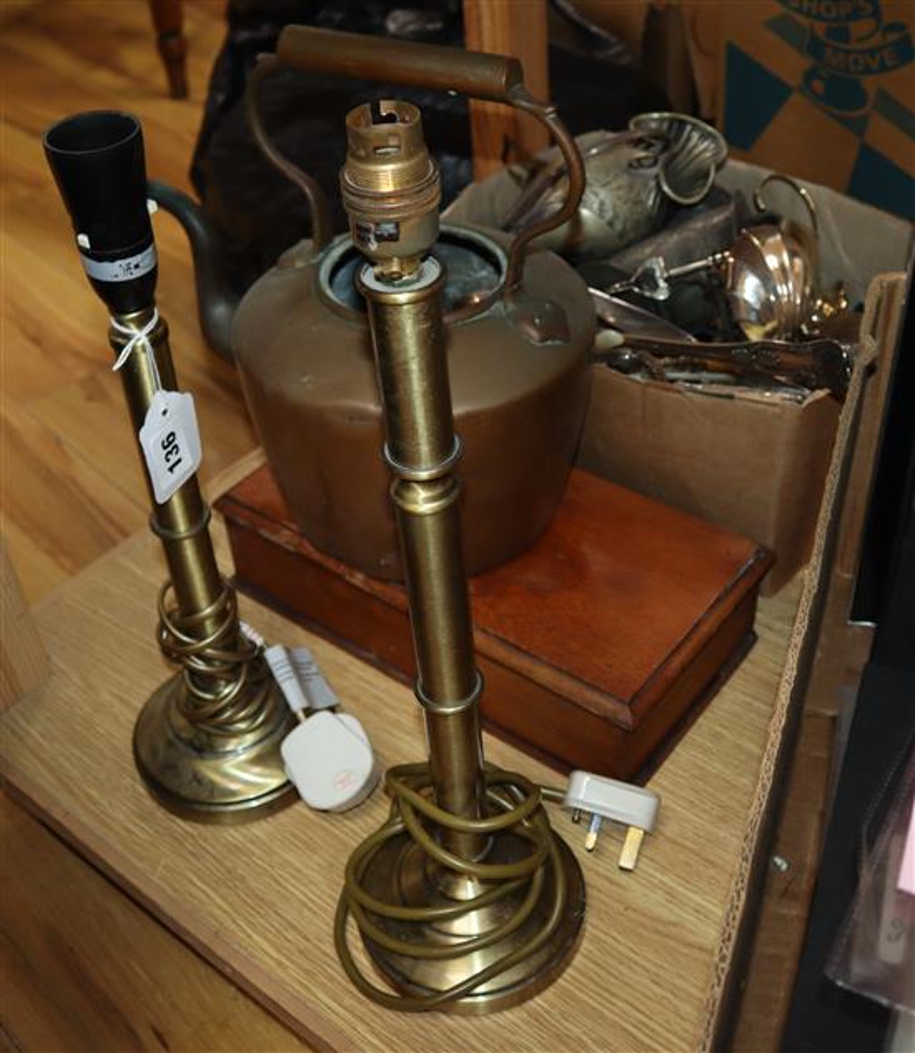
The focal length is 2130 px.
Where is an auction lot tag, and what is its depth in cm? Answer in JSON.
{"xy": [170, 441], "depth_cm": 102.7}
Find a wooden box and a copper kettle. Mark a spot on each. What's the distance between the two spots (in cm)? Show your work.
Wooden box: at (546, 617), depth ≈ 114.7 cm
Copper kettle: at (486, 336), depth ≈ 109.2 cm
Difference across the image ≈ 15.0 cm
Depth difference = 114.7 - 109.2 = 5.5 cm
Straight-line distance = sqrt(difference across the image^2 + depth difference^2) = sqrt(15.0^2 + 5.5^2) = 16.0 cm
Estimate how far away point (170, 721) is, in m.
1.19
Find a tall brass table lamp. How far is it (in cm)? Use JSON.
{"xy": [450, 814], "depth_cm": 101.8}
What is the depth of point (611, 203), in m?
1.31
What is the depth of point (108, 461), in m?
1.56
